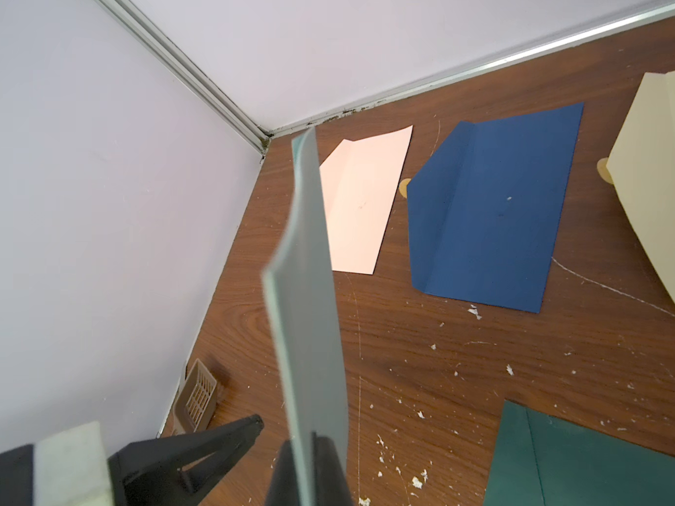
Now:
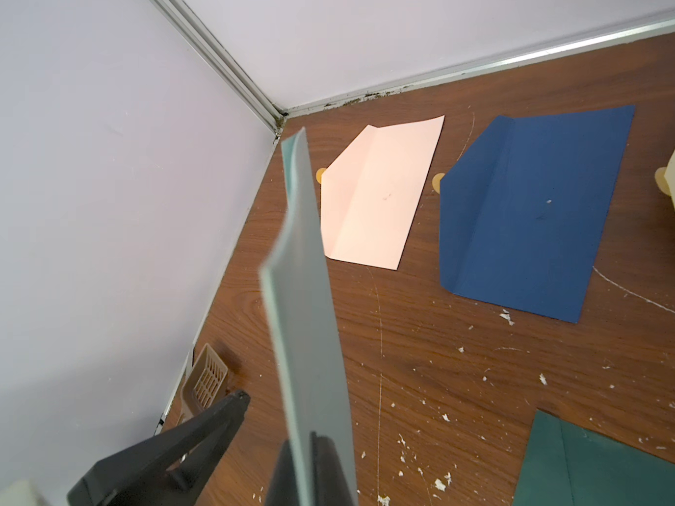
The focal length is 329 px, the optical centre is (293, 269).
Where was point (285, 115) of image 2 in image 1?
[270, 136]
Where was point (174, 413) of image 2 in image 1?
[168, 429]
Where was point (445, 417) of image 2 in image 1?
[420, 414]
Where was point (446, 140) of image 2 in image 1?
[414, 148]
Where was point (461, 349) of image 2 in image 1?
[434, 346]
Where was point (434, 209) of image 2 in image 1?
[404, 213]
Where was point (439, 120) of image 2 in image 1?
[408, 130]
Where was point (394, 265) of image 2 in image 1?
[370, 270]
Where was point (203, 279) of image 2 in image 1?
[195, 296]
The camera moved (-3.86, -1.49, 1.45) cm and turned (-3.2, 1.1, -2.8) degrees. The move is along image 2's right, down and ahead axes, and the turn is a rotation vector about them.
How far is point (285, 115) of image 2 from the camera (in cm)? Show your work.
Same point in image 1: (270, 136)
Lens distortion: small, but non-square pixels can throw off triangulation
Depth by eye ~ 78.9 cm
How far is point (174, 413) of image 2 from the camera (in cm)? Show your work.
Same point in image 1: (168, 429)
Lens distortion: small, but non-square pixels can throw off triangulation
Depth by eye ~ 63.4 cm
